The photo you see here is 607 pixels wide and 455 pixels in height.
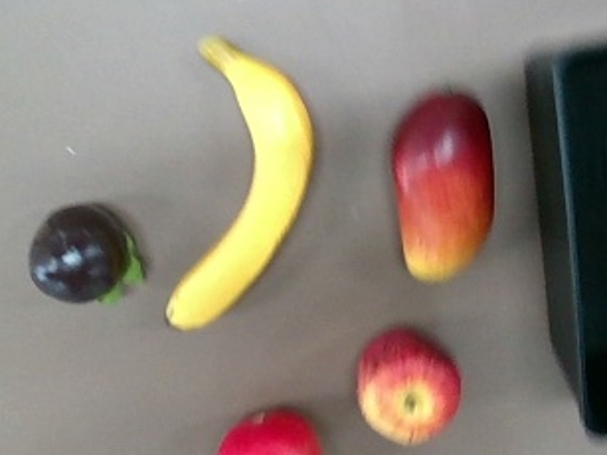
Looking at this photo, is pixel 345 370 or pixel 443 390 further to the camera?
pixel 345 370

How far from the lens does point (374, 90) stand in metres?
0.499

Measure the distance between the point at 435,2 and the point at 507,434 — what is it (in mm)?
319

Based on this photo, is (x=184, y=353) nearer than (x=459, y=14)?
No

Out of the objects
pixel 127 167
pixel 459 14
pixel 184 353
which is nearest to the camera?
pixel 459 14

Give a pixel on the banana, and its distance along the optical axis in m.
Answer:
(277, 173), 0.483 m

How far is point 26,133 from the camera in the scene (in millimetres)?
511

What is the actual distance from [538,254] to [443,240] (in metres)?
0.097

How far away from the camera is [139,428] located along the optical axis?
1.875 ft

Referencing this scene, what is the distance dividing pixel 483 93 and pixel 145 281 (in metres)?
0.262

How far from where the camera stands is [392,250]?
1.737 ft

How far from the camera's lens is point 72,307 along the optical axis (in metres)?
0.545

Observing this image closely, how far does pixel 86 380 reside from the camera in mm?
562

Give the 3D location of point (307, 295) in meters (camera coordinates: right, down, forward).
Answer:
(0.003, 0.048, 0.540)

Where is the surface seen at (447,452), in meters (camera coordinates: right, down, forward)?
(0.110, 0.171, 0.574)

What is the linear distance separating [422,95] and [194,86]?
0.147m

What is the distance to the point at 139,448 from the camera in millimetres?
577

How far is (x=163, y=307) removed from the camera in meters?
0.544
